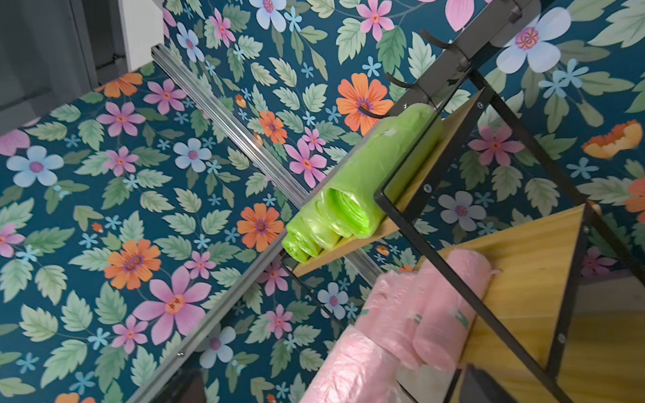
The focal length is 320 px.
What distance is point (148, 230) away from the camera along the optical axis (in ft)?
2.29

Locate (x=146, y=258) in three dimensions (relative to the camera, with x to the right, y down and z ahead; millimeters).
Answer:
(-373, 112, 678)

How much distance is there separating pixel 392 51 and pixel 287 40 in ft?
0.68

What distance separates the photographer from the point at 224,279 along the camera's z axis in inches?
28.97

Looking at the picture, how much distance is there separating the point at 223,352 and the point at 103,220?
36.1 centimetres

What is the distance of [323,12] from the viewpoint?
0.53 metres

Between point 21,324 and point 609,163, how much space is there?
94.2cm

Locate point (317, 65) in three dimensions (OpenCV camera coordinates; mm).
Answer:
(-9, -235, 594)

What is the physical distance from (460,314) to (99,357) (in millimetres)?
629

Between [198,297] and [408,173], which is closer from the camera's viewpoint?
[408,173]

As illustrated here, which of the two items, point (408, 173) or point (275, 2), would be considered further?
point (275, 2)

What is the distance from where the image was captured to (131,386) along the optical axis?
59.6 cm

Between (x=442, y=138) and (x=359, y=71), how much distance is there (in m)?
0.29

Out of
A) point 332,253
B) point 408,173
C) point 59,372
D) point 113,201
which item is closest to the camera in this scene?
point 408,173

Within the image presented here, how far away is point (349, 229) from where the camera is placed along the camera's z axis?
0.950 feet

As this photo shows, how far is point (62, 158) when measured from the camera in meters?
0.67

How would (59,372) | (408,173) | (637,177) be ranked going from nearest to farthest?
1. (408,173)
2. (637,177)
3. (59,372)

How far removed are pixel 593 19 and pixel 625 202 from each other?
0.24 meters

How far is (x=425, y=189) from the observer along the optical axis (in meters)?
0.26

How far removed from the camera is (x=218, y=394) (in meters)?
0.66

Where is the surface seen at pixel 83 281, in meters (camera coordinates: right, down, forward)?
(-0.458, 0.144, 0.614)

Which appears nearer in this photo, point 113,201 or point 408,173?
point 408,173

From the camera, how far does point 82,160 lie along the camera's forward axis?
26.99 inches
